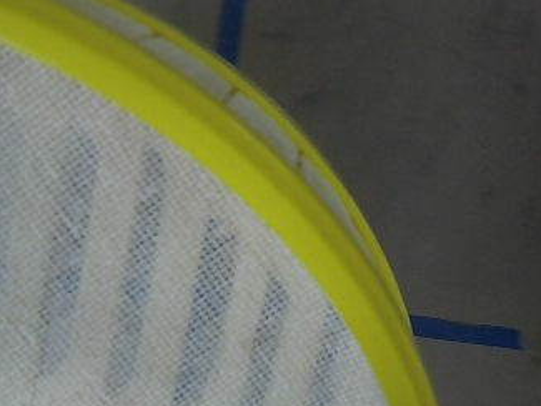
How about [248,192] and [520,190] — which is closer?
[248,192]

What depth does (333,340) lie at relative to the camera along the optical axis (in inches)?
5.96

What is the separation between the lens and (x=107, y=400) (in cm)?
16.3

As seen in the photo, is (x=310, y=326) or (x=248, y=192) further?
(x=310, y=326)

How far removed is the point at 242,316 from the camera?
15.5cm

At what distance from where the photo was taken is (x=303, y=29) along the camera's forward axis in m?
0.333

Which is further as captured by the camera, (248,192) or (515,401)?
(515,401)

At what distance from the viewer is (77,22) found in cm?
11.9

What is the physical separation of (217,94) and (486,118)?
0.760 feet

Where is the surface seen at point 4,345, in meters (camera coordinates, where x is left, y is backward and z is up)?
(0.053, -0.163, -0.029)

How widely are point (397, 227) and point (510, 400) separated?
10.0cm

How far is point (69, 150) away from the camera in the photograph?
0.148m

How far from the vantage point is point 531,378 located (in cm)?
34.7

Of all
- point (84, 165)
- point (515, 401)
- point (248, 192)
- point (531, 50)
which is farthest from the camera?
point (515, 401)

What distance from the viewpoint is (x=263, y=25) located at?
0.334 m

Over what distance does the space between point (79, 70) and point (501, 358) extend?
28.2 centimetres

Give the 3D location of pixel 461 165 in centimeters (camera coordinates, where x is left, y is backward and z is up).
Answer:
(-8.5, -33.7, 1.7)

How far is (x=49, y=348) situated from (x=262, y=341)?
0.141 feet

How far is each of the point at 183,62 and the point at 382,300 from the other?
0.167 feet

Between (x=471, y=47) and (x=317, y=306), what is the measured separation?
21.5 centimetres

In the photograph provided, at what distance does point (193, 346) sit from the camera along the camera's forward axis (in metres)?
0.159

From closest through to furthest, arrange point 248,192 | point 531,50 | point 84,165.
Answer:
1. point 248,192
2. point 84,165
3. point 531,50

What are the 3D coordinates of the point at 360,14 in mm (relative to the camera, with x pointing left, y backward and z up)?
(-39, -331, 81)
